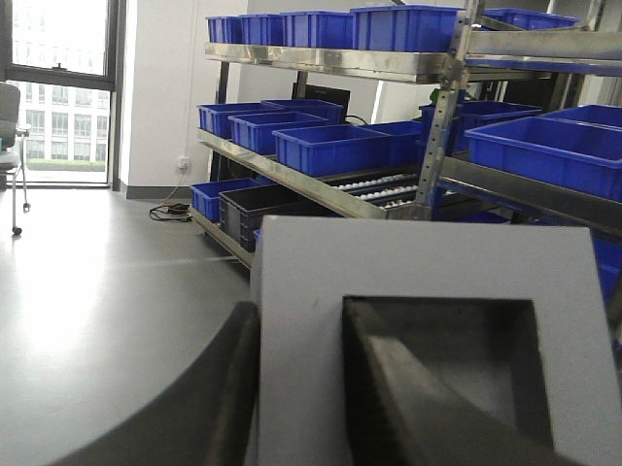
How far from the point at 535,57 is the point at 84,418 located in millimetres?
1787

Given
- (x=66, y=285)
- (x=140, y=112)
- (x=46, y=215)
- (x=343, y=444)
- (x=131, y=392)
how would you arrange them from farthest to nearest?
(x=140, y=112) > (x=46, y=215) > (x=66, y=285) > (x=131, y=392) > (x=343, y=444)

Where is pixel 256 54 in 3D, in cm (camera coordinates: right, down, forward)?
(-23.6, -80.1, 245.1)

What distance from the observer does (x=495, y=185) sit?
4.822 feet

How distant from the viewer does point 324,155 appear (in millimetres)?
2074

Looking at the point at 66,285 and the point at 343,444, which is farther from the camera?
the point at 66,285

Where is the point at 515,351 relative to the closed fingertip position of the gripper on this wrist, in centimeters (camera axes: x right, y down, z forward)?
(5.3, 0.5, 0.2)

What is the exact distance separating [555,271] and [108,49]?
436.9 centimetres

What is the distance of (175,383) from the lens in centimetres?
8.0

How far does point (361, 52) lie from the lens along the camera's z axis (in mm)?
1780

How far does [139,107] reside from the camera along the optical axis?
3779 mm

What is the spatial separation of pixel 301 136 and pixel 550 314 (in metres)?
2.202

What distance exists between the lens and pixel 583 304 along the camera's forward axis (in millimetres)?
117

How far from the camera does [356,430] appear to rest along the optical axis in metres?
0.102

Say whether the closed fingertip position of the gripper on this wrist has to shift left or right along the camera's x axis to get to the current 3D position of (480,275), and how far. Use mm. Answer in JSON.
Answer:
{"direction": "right", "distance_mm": 42}

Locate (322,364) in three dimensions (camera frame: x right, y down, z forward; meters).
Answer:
(0.004, 0.033, 0.104)

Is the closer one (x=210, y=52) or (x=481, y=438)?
(x=481, y=438)

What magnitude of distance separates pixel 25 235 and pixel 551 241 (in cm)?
331.1

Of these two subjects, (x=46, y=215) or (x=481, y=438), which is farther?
(x=46, y=215)

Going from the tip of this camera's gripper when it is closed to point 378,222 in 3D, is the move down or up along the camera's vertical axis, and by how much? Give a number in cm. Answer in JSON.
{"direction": "up", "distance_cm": 2.7}

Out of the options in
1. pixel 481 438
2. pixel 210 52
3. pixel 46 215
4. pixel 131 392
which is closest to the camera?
pixel 481 438

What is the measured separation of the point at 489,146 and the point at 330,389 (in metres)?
1.507

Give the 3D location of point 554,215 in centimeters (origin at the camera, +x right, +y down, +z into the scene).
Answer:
(68.3, 0.9, 131.4)

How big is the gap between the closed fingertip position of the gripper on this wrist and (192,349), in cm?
204.8

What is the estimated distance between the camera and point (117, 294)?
94.50 inches

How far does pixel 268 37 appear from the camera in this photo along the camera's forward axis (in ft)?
7.628

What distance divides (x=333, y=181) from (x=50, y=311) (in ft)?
4.604
